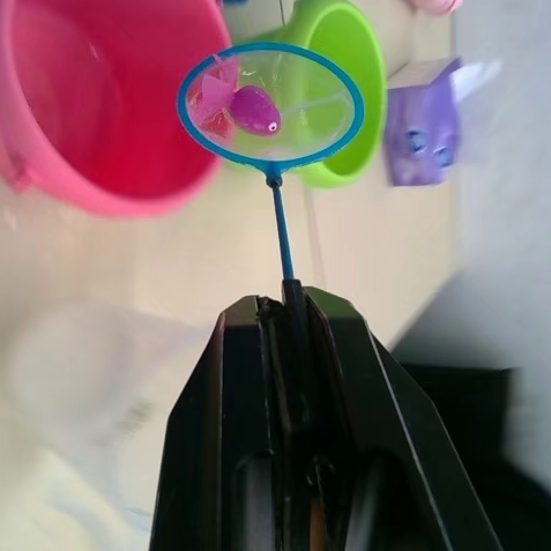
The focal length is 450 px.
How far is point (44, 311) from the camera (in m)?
0.239
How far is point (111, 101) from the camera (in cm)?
24.3
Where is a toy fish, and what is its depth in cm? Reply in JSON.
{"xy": [248, 105], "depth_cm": 18.8}
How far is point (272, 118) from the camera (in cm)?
18.3
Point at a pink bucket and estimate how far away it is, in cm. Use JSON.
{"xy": [64, 83], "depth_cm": 22.4}
